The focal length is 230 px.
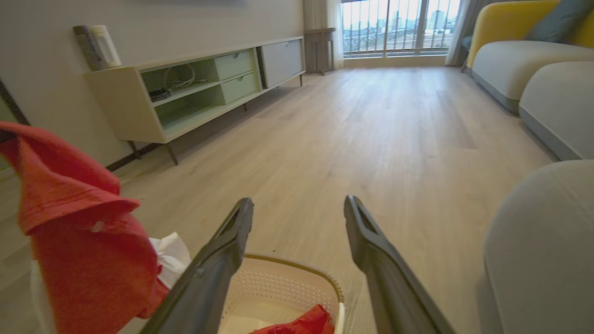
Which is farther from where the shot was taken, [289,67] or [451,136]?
[289,67]

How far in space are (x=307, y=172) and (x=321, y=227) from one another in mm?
367

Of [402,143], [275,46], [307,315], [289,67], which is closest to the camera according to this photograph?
[307,315]

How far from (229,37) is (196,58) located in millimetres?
1014

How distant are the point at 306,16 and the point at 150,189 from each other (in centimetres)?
346.4

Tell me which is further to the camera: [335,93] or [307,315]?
[335,93]

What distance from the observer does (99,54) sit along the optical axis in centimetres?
120.1

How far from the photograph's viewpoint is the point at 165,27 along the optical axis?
153.8cm

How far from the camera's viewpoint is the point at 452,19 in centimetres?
333.9

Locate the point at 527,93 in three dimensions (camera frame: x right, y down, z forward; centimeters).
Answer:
(132.2, -42.9, 127.4)

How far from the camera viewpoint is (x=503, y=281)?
417 millimetres

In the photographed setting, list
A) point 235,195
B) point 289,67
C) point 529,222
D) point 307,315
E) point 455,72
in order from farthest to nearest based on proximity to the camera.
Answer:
point 455,72 → point 289,67 → point 235,195 → point 307,315 → point 529,222

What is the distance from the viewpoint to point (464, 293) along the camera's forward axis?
55.5 cm

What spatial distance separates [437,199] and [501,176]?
0.343 meters

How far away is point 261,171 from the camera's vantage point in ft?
3.833

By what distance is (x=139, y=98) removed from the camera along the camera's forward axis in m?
1.068

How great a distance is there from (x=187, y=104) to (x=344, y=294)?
1.677 metres

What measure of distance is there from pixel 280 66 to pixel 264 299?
2.129 meters

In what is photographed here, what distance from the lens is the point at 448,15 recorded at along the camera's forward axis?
3327 millimetres

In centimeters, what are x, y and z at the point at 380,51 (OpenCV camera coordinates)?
(141.0, -197.4, 385.7)

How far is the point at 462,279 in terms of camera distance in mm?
586

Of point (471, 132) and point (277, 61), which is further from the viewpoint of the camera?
point (277, 61)

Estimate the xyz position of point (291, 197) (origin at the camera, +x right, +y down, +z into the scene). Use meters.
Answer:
(-0.022, 0.122, 0.961)
